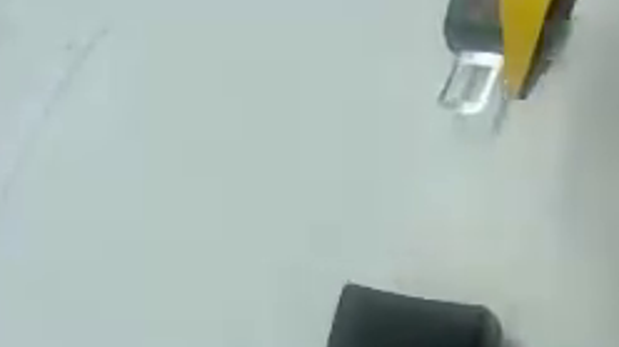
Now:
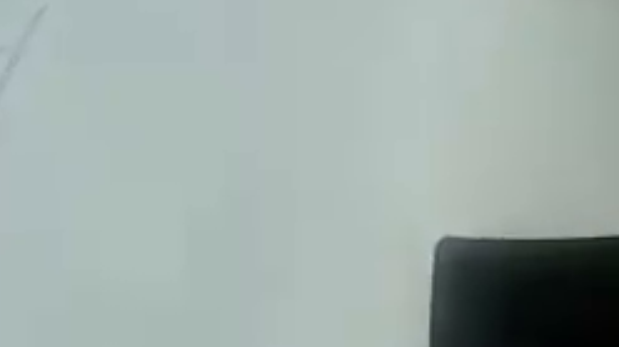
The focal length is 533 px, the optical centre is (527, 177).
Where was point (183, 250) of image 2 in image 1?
[191, 237]
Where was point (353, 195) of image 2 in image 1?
[319, 221]
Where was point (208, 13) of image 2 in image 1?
[247, 49]
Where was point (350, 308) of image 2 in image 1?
[297, 304]
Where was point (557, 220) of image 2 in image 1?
[462, 270]
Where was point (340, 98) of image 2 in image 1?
[329, 143]
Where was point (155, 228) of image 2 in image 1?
[175, 216]
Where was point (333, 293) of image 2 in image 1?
[288, 291]
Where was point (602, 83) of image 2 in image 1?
[532, 164]
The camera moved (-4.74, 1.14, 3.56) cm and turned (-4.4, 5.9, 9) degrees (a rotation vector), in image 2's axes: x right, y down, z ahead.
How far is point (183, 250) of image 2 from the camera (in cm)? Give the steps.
Same point in image 1: (191, 237)
Lens distortion: too large to triangulate
Depth ≈ 15.2 cm
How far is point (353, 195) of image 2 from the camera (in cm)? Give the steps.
Same point in image 1: (319, 221)
Lens distortion: too large to triangulate
Depth ≈ 16.0 cm
